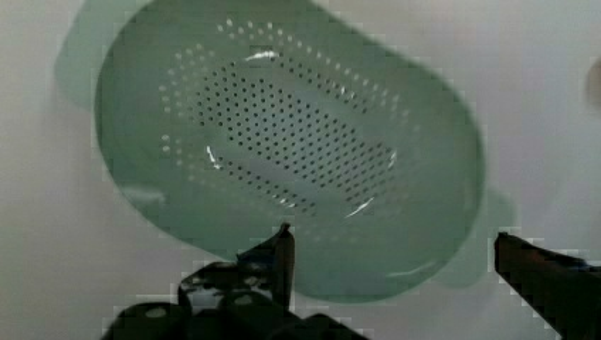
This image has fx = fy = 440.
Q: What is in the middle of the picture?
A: It is an oval green plastic basket with small holes in its base.
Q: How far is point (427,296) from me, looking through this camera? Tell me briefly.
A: About 35.2 cm from the camera.
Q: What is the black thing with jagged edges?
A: Part of the gripper
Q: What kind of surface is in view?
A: A plain, pale, smooth surface
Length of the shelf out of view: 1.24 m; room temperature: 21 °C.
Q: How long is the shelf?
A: The shelf is 1.24 m long.
